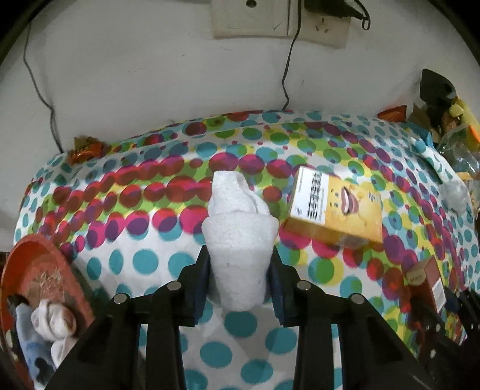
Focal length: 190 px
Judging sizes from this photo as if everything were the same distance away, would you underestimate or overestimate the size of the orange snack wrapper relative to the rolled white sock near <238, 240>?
underestimate

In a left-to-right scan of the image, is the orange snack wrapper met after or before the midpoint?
before

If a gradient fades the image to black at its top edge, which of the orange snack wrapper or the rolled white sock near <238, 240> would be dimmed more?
the orange snack wrapper

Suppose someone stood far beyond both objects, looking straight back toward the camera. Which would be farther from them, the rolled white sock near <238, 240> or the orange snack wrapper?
the rolled white sock

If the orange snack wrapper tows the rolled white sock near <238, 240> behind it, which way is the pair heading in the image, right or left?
left

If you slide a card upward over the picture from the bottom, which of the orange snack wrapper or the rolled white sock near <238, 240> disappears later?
the orange snack wrapper

